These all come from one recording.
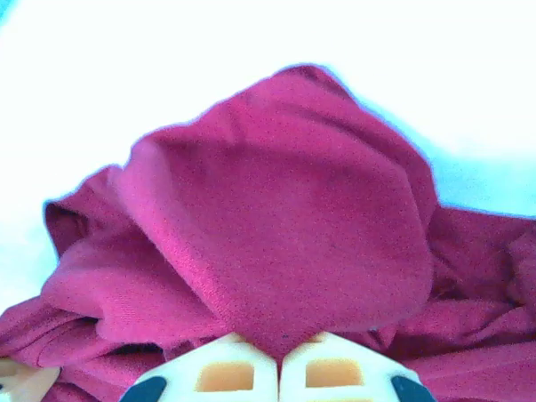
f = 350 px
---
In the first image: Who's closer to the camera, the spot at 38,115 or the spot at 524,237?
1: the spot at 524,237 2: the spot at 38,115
1
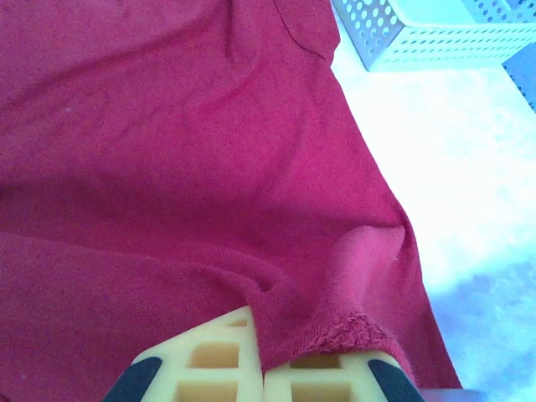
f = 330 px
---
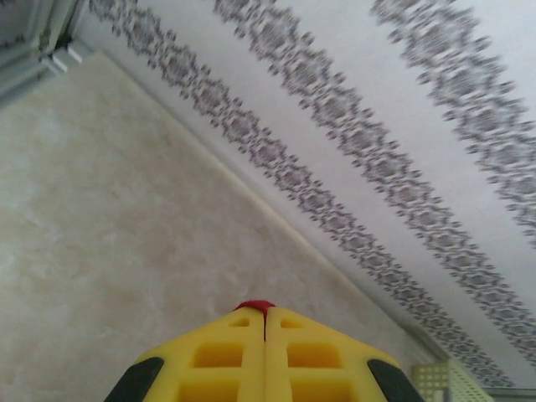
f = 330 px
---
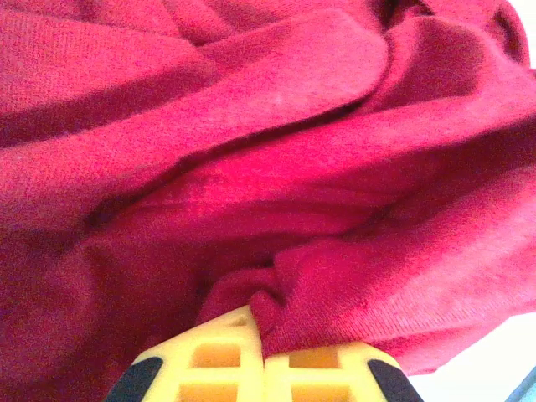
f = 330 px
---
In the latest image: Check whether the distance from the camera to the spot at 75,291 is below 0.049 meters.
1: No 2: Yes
1
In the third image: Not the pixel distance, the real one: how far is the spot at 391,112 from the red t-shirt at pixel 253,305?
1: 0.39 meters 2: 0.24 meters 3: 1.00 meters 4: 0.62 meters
1
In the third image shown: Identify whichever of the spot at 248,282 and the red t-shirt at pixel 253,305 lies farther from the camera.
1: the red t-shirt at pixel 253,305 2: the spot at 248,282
2
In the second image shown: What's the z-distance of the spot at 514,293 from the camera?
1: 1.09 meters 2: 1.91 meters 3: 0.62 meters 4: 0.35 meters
4
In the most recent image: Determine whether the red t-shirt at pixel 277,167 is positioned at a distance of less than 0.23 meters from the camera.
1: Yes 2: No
1
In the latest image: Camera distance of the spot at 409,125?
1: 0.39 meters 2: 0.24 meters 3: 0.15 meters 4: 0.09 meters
4
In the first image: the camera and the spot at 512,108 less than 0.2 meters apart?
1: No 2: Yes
1
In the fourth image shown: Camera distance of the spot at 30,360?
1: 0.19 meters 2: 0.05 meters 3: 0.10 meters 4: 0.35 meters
3
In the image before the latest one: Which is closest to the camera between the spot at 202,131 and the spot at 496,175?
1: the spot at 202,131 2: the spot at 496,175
2
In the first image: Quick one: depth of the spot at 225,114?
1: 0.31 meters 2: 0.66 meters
1
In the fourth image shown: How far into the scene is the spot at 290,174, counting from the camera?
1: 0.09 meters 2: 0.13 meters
1
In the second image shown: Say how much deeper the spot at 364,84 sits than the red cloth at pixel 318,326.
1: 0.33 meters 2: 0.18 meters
1
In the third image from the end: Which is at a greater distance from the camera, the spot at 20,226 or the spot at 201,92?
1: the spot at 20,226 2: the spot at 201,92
2
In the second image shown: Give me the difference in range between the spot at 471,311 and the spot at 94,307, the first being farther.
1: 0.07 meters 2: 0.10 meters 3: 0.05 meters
2
